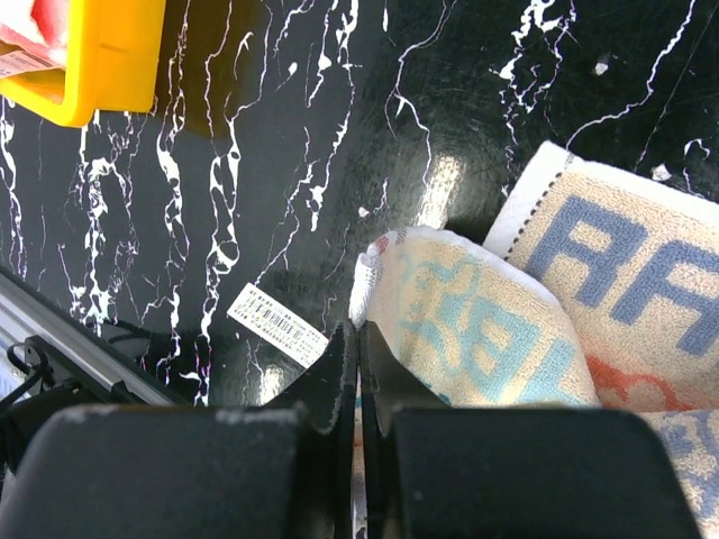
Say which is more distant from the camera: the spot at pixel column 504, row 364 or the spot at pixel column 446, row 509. spot at pixel column 504, row 364
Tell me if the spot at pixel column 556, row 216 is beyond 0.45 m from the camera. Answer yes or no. No
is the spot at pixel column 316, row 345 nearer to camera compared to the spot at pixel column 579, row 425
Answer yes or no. No
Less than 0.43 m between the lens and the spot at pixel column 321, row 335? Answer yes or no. Yes
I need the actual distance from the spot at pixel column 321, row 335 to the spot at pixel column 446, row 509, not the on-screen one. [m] 0.244
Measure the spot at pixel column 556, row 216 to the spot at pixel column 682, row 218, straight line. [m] 0.045
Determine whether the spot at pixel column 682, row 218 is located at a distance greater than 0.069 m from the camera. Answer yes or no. Yes
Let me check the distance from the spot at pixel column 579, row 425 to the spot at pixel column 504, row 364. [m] 0.167
